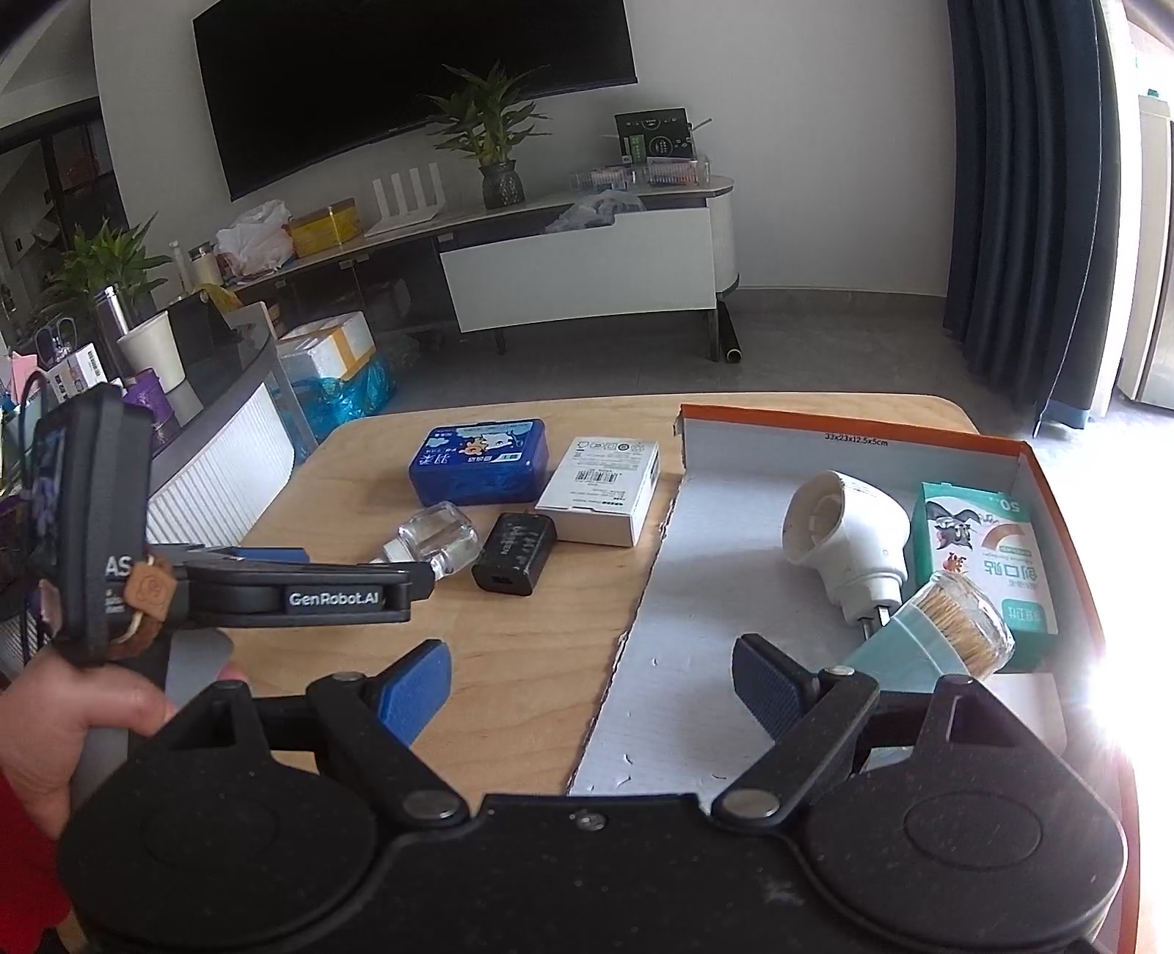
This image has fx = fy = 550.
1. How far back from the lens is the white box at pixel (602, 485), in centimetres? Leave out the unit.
31.3
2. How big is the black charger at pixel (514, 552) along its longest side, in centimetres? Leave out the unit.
4.9
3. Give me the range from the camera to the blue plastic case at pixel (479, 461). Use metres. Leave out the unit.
0.343
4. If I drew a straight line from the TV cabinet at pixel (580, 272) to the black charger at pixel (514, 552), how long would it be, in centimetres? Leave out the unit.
95.1
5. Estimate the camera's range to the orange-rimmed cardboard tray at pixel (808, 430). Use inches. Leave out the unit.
11.8
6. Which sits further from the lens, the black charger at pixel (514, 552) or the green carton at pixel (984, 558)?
black charger
